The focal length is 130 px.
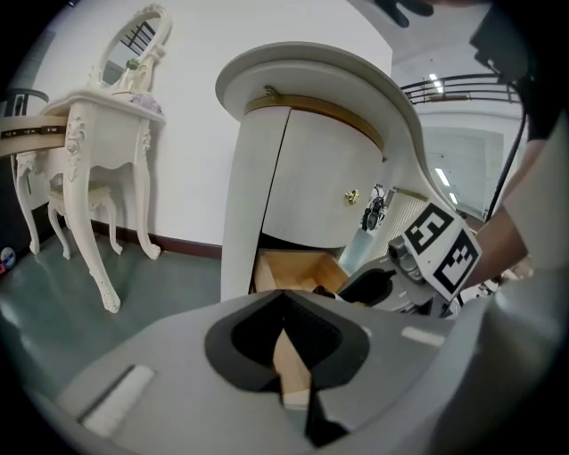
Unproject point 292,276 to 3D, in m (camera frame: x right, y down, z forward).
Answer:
(0.026, 0.151, 0.403)

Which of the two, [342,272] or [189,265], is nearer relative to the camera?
[342,272]

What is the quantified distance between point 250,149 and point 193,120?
0.568 metres

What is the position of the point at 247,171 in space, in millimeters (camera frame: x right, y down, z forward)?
(-71, -107, 243)

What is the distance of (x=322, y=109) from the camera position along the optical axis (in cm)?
16.9

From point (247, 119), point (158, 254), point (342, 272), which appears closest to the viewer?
point (247, 119)

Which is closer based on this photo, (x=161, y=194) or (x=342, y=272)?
(x=342, y=272)

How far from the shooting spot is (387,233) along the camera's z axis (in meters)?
0.626

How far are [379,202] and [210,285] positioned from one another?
3461 mm

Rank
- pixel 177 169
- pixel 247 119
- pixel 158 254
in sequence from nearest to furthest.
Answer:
pixel 247 119
pixel 177 169
pixel 158 254

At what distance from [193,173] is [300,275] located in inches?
26.75

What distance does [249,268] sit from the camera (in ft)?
0.994

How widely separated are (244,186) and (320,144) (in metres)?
0.157

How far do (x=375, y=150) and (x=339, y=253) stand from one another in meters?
0.290

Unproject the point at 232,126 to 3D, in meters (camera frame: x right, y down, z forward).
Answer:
(-0.248, -0.485, 0.532)

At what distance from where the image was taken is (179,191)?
0.588 meters

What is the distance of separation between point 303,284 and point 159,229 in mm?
851

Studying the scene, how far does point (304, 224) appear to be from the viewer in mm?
238

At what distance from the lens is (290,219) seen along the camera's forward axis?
23.7cm

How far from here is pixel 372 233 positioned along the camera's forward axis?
2.636 metres

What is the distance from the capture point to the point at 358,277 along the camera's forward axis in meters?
0.189

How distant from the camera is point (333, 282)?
0.367 m
